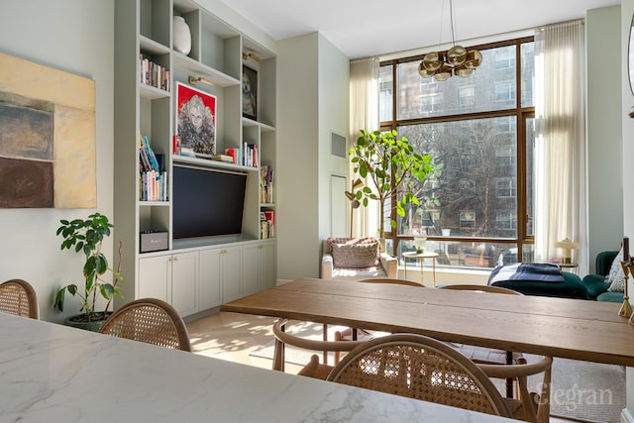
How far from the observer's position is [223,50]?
5047mm

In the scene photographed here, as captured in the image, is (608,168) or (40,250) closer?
(40,250)

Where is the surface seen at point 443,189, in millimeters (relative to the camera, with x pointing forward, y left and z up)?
(5852, -1759, 304)

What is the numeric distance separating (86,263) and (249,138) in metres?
2.65

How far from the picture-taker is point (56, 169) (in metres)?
3.20

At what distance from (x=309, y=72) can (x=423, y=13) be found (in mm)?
1518

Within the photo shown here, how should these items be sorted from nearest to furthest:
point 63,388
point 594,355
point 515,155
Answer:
point 63,388, point 594,355, point 515,155

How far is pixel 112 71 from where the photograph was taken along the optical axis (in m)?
3.69

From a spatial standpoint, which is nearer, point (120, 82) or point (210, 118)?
point (120, 82)

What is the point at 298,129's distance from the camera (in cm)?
546

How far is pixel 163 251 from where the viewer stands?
389 centimetres

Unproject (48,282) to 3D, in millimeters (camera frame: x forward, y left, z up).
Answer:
(3176, 2033, -539)

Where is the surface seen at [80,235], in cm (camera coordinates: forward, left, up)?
(315, 177, -18)

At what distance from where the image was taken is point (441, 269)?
582 centimetres

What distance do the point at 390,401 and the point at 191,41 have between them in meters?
4.50

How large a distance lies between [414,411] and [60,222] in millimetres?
3249

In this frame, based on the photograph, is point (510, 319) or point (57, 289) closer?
point (510, 319)

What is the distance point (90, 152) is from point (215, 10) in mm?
2116

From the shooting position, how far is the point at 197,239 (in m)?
4.57

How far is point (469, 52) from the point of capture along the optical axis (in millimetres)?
3449

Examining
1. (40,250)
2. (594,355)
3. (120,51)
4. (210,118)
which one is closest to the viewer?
(594,355)

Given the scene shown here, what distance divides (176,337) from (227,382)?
1.90ft

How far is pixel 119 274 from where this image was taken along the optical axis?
341cm
